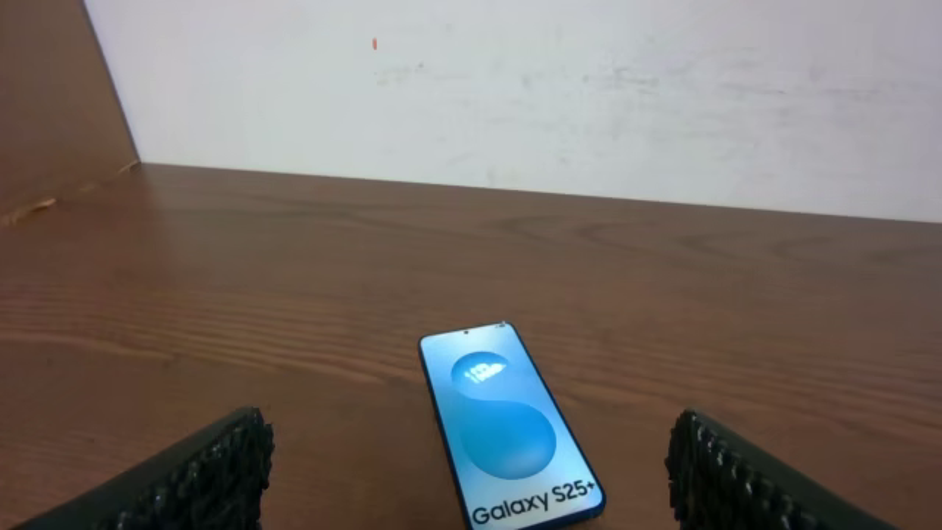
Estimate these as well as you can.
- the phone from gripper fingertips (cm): 20.4
